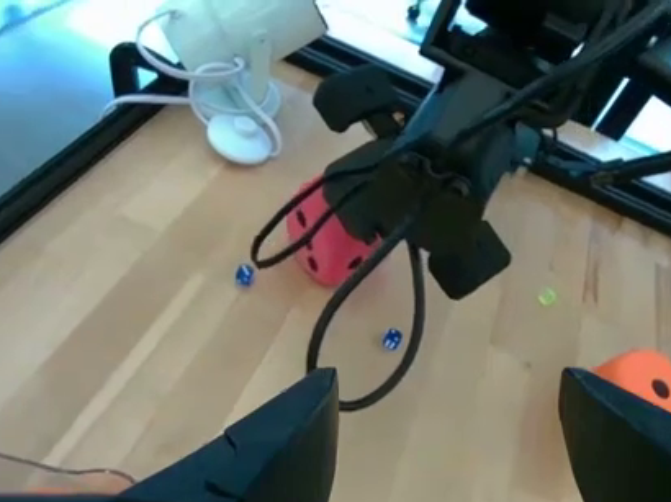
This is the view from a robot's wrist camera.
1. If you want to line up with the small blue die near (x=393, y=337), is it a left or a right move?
left
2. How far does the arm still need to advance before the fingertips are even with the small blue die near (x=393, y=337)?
0.366 meters
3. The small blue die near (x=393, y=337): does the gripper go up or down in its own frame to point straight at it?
down
